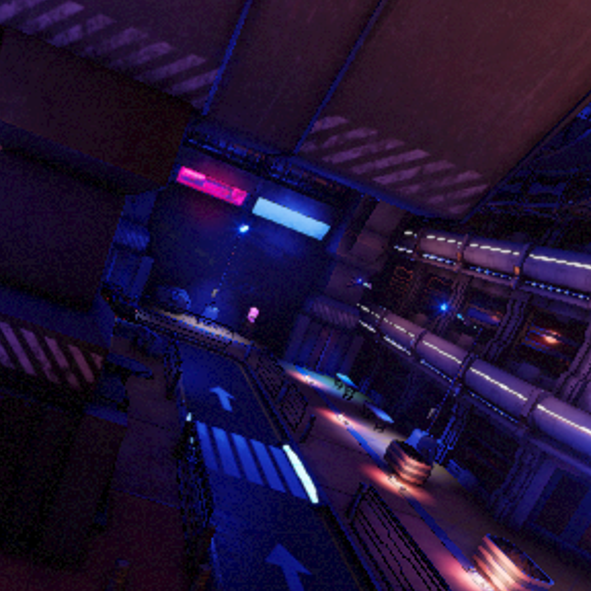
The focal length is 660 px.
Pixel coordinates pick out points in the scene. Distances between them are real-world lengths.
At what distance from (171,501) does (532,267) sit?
18.2 meters

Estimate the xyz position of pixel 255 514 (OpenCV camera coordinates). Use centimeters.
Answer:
(-101, 550, 1582)

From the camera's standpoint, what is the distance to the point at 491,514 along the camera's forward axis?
2403 centimetres

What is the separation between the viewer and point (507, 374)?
1018 inches

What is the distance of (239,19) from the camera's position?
8.87 meters

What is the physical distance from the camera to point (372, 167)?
34.4ft

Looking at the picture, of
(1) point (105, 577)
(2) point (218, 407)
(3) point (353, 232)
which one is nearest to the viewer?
(1) point (105, 577)

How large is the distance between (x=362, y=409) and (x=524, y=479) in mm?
10915

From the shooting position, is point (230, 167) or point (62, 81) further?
point (230, 167)

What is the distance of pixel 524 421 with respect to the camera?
2350 cm

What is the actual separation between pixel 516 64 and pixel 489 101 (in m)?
0.53

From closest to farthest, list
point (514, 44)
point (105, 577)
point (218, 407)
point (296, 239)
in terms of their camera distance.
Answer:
point (514, 44) < point (105, 577) < point (218, 407) < point (296, 239)

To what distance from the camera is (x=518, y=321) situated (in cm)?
2801

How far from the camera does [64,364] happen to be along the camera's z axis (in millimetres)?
9986

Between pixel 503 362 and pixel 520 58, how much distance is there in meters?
20.4

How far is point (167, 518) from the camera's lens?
43.2 ft

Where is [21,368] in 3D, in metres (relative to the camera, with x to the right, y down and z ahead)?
(-4.35, 1.14, 9.84)

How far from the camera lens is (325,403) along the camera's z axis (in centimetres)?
3125

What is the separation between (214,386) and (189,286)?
14.5 m

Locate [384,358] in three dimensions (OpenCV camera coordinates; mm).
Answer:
(4715, 3744, 37762)

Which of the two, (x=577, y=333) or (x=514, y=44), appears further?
(x=577, y=333)

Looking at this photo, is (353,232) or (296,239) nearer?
(353,232)

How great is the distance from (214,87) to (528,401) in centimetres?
1785
